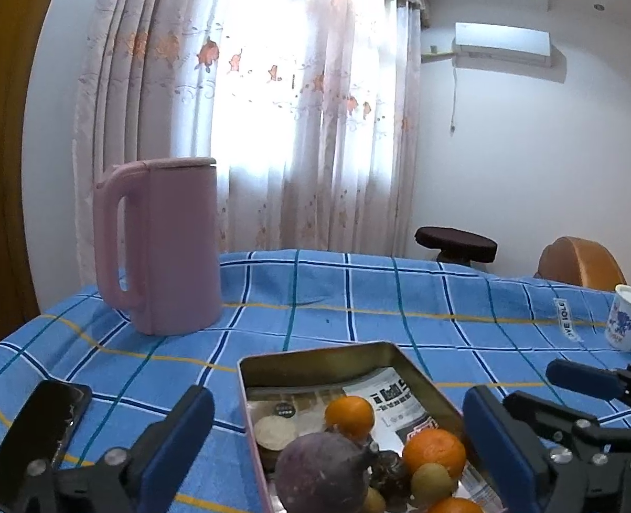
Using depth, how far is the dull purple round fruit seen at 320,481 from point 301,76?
Approximately 155.2 centimetres.
